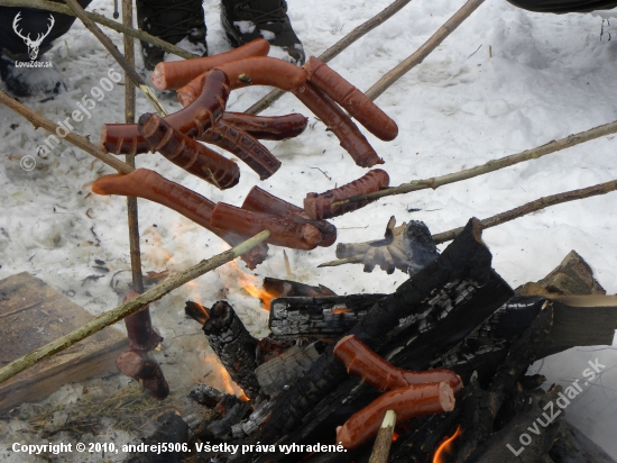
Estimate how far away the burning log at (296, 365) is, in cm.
247.5
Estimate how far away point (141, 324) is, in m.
2.85
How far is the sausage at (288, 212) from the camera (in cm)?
234.0
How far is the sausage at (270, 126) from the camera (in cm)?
240.0
